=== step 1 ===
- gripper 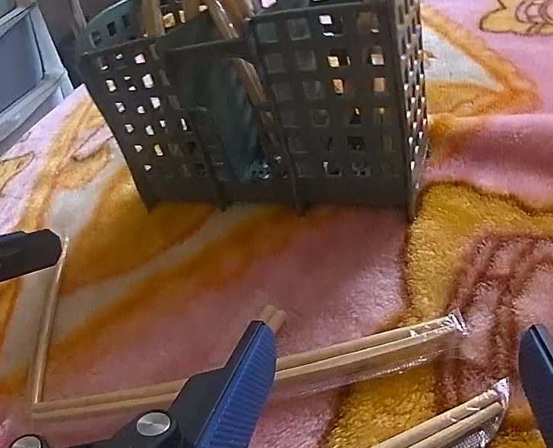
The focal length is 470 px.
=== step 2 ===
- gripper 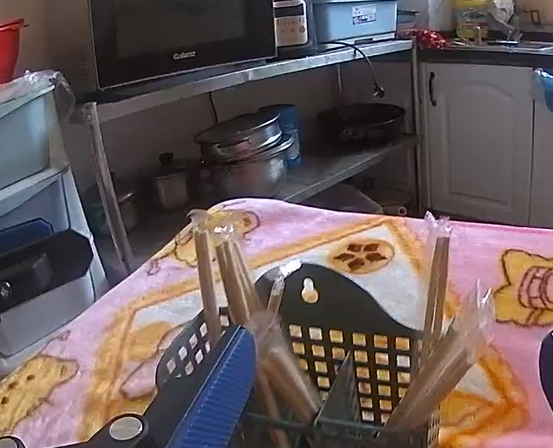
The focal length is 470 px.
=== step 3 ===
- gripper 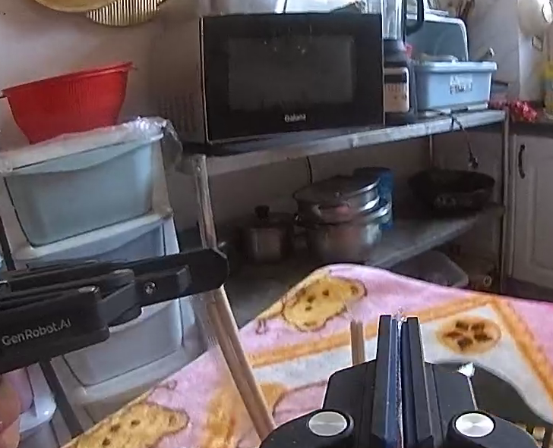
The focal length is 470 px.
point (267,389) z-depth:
55.1 centimetres.
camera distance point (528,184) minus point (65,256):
70.4 centimetres.
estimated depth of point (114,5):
103.9 centimetres.
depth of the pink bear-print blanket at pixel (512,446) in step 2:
28.4 centimetres.
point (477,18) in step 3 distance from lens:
171.9 centimetres.
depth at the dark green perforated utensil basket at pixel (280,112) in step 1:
21.0 centimetres.
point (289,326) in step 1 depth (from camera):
19.5 centimetres.
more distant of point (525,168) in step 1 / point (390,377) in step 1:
Point (525,168) in step 1.
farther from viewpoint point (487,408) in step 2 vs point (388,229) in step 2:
Point (388,229) in step 2.
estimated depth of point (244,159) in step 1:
25.2 centimetres.
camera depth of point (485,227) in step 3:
165.6 centimetres.
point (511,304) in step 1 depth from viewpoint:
16.6 centimetres.
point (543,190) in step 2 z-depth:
139.2 centimetres.
